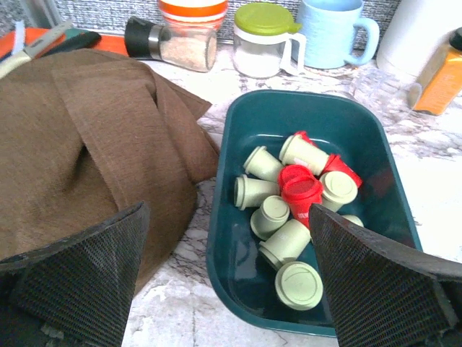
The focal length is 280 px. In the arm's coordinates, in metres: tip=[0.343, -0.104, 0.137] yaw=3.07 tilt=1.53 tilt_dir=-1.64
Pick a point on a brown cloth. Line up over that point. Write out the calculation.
Brown cloth: at (102, 135)
Going straight down, the gripper lands at: (218, 258)
Gap right in the image ≈ -0.093 m
Gap up in the image ≈ 0.083 m
Image right, in the arm's axes = (cos(yaw), sin(yaw)) = (cos(3.07), sin(3.07)) = (-0.997, 0.072)
Image up, in the arm's axes = (-sin(yaw), cos(yaw)) = (-0.072, -0.997)
Move = gap right × image right + gap up × image up = -0.093 × (-0.997, 0.072) + 0.083 × (-0.072, -0.997) = (0.087, -0.089) m
New position = tip + move = (0.343, -0.104) + (0.087, -0.089) = (0.430, -0.193) m
Length of the move = √(0.087² + (-0.089)²) = 0.124 m
Lined up before moving (within 0.02 m)? 0.124 ≥ 0.02, so no
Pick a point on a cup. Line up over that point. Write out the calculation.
Cup: at (330, 22)
Going straight down, the gripper lands at: (218, 258)
Gap right in the image ≈ 0.150 m
Gap up in the image ≈ 0.334 m
Image right, in the arm's axes = (cos(yaw), sin(yaw)) = (cos(3.07), sin(3.07)) = (-0.997, 0.072)
Image up, in the arm's axes = (-sin(yaw), cos(yaw)) = (-0.072, -0.997)
Move = gap right × image right + gap up × image up = 0.150 × (-0.997, 0.072) + 0.334 × (-0.072, -0.997) = (-0.174, -0.322) m
New position = tip + move = (0.343, -0.104) + (-0.174, -0.322) = (0.169, -0.426) m
Length of the move = √((-0.174)² + (-0.322)²) = 0.366 m
Lined up before moving (within 0.02 m)? 0.366 ≥ 0.02, so no
